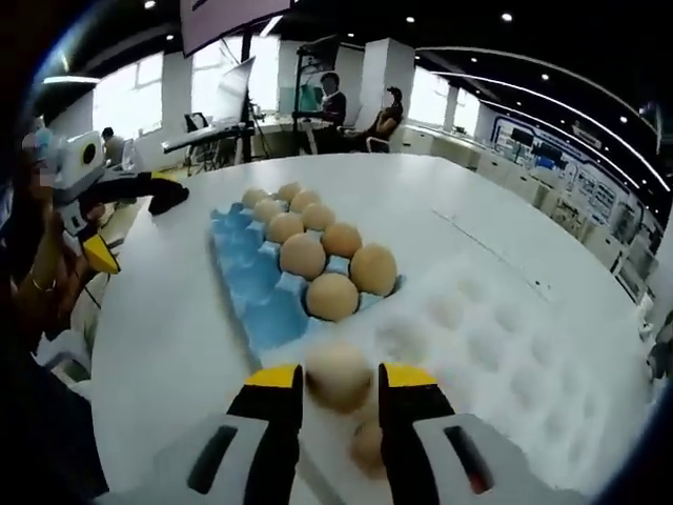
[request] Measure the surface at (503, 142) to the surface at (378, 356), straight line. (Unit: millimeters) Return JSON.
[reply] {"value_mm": 7720}
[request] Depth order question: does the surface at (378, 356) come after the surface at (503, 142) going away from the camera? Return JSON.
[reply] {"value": false}
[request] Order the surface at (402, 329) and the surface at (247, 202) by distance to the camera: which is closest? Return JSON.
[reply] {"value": "surface at (402, 329)"}
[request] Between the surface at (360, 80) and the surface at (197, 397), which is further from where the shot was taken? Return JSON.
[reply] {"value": "surface at (360, 80)"}
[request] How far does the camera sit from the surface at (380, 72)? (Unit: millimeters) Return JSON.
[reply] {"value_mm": 3023}
